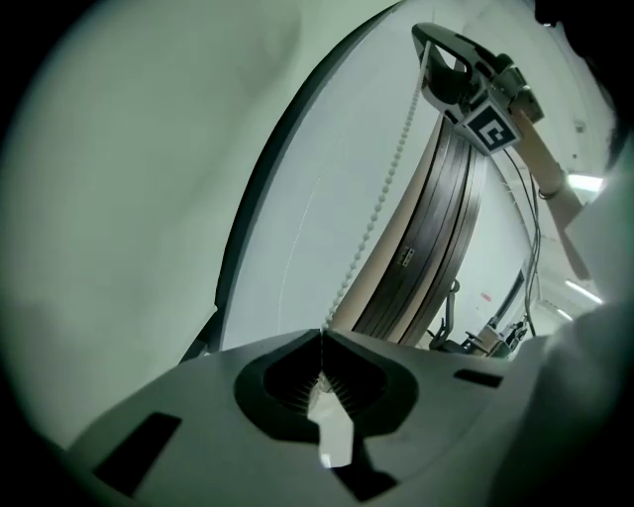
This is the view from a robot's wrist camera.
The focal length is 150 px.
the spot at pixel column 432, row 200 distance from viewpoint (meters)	0.372
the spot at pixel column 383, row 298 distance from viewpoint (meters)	0.417
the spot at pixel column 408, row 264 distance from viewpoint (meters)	0.409
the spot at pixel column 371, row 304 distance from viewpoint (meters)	0.411
